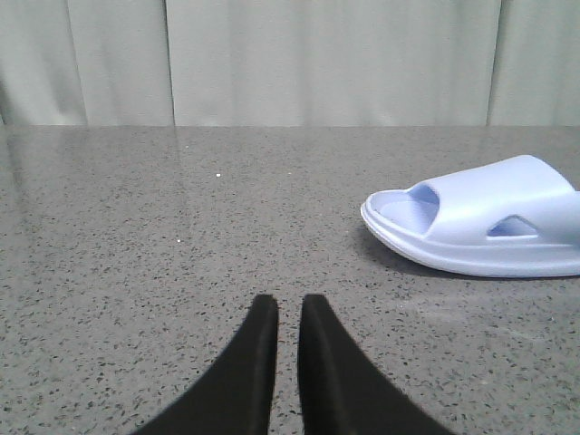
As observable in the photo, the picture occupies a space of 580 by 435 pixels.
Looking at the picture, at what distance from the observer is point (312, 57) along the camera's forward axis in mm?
593

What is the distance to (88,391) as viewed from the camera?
0.666ft

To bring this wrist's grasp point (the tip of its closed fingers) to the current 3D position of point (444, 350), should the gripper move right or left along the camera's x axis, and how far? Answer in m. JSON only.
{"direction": "right", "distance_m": 0.078}

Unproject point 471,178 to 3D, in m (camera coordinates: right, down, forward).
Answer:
(0.126, -0.014, 0.313)

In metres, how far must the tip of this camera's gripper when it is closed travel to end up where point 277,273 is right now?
0.174

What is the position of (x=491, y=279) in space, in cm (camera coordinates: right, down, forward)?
(12.7, 5.0, 28.5)

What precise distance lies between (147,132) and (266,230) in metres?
0.320

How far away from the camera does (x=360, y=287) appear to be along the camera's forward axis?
0.904 ft

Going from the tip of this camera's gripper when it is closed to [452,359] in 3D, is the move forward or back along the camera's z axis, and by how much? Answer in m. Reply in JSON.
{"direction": "forward", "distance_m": 0.105}

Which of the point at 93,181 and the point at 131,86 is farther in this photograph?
the point at 131,86

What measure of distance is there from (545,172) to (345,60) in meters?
0.361

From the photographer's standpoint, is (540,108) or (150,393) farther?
(540,108)

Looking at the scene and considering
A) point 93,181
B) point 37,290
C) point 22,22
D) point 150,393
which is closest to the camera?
point 150,393

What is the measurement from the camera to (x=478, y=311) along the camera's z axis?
25.6 cm

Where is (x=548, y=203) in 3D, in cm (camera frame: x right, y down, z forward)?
(15.6, 0.2, 27.3)

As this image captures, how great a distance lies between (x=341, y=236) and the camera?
334mm

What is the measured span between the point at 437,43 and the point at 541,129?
0.619 feet

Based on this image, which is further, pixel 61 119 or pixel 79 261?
pixel 61 119

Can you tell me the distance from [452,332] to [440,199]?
0.088 m

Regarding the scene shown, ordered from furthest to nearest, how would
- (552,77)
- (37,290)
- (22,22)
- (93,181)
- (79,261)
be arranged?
(552,77), (22,22), (93,181), (79,261), (37,290)

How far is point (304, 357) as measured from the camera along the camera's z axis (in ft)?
0.322

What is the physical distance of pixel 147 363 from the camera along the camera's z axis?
0.716 ft

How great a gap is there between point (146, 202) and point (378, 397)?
35.0cm

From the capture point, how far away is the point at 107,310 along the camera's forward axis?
0.255 metres

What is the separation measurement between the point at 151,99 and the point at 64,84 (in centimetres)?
11.4

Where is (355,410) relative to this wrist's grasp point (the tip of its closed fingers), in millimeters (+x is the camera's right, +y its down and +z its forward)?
(10, -2, -49)

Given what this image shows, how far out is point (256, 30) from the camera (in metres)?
0.574
